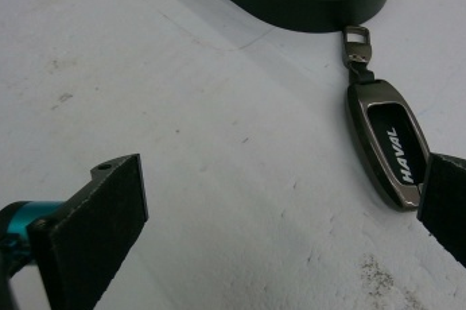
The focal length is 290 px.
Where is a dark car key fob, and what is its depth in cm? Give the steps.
Location: (392, 143)
Opposite edges: (353, 132), (407, 105)
Span in pixels = √((407 − 353)² + (132 − 105)²) = 60 px
Physical span ≈ 3.8 cm
Depth = focal length × physical span ÷ span in pixels = 290 × 3.8 ÷ 60 = 18.4 cm
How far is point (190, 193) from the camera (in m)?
0.171
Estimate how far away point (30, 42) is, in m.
0.218
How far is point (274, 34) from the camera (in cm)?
23.1
